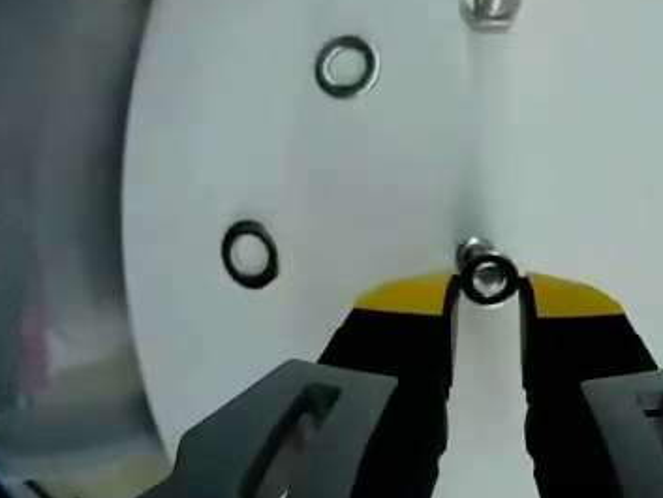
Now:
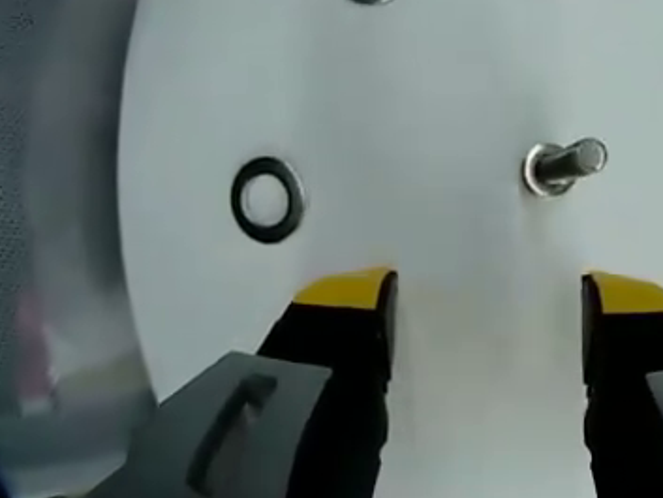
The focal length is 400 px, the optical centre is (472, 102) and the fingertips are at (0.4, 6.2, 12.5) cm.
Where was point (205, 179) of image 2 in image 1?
[199, 229]
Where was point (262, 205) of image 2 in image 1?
[248, 258]
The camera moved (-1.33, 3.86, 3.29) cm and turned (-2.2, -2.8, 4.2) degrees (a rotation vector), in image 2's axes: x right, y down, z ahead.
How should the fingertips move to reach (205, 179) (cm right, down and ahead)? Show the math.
Match in image 1: (199, 229)
Lens distortion: too large to triangulate
Depth by eye ≈ 14.8 cm
Right of the camera ≈ -12.0 cm
Down from the camera ≈ 3.4 cm
From the fingertips = (right, down, depth) - fingertips = (-12.0, 3.4, 14.8) - (0.4, 6.2, 12.5) = (-12.4, -2.8, 2.3) cm
Between the fingers? no
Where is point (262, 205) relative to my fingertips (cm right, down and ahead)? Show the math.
Match in image 1: (248, 258)
Lens distortion: too large to triangulate
Depth by eye ≈ 14.6 cm
Right of the camera ≈ -8.7 cm
Down from the camera ≈ 4.3 cm
From the fingertips = (right, down, depth) - fingertips = (-8.7, 4.3, 14.6) - (0.4, 6.2, 12.5) = (-9.1, -1.9, 2.1) cm
Between the fingers? no
